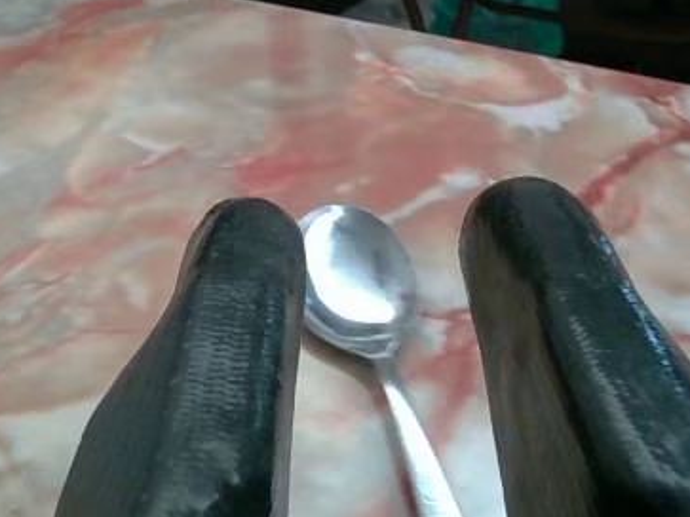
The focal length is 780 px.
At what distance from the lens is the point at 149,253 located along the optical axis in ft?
0.96

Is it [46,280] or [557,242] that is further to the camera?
[46,280]

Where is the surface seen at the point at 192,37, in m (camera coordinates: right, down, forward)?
(-0.094, -0.138, 0.462)

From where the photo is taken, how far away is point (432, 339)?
0.25 m

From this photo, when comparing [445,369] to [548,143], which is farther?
[548,143]

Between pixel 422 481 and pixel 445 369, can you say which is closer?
pixel 422 481

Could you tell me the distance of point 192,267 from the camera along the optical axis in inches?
3.27

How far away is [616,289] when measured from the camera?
75 millimetres

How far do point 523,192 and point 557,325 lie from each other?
0.03m

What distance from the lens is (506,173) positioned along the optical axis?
31.7cm

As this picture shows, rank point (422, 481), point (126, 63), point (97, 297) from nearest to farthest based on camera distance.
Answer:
point (422, 481), point (97, 297), point (126, 63)

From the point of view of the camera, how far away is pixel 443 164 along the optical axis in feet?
1.07

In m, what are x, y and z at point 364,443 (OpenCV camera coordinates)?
(0.005, 0.051, 0.216)

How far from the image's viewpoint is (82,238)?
11.88 inches

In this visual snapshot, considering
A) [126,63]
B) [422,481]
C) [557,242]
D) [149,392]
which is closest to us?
[149,392]

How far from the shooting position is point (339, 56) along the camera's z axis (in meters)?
0.42

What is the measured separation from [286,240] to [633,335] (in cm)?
4.1

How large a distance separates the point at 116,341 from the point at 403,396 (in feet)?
0.32

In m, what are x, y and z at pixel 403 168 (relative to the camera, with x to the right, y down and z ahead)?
(0.025, -0.039, 0.327)

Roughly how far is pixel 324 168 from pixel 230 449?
27.7cm

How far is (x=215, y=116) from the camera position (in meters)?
0.38

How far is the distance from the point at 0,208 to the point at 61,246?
4.7cm

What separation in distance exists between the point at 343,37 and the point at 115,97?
138 mm
